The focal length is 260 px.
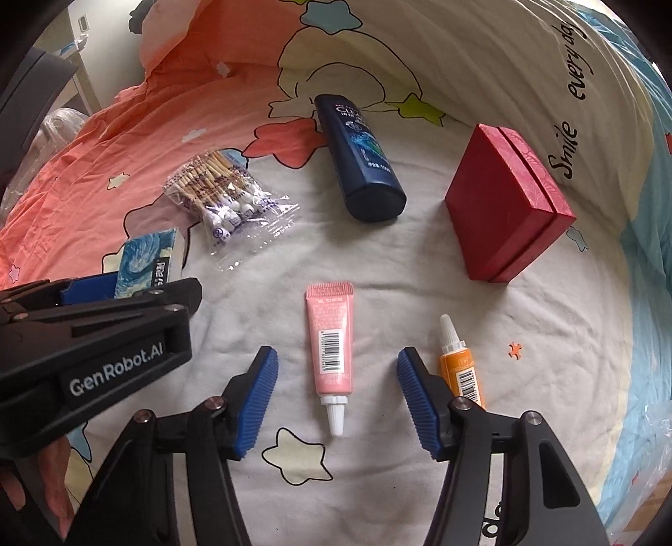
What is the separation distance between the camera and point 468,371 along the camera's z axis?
10.6 centimetres

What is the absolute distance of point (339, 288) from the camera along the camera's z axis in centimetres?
13.6

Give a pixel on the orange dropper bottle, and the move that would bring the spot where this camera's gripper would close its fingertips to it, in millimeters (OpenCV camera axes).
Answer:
[458,366], offset (56, 0, -21)

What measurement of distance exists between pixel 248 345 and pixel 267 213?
0.080 metres

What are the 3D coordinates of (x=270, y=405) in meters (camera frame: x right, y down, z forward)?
(-0.032, 0.056, 0.111)

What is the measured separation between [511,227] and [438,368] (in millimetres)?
78

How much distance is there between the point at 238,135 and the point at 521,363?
0.288m

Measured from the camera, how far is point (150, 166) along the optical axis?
190 mm

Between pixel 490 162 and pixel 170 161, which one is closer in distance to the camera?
pixel 490 162

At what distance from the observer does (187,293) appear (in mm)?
116

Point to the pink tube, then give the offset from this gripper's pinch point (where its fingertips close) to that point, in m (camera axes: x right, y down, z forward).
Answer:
(332, 349), offset (-0.003, -0.008, -0.013)

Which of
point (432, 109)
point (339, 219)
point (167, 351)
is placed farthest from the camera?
point (432, 109)

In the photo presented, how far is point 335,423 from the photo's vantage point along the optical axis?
4.06 inches

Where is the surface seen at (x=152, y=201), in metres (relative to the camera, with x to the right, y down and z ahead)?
(-0.155, -0.072, 0.168)

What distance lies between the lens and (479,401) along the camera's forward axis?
10.2cm

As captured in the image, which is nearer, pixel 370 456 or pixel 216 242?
pixel 370 456

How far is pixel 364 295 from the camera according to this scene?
136mm

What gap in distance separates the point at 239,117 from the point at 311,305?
8.98 inches

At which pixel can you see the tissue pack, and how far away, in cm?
(145,263), 11.9 cm

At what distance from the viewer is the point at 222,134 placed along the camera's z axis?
20.5 cm
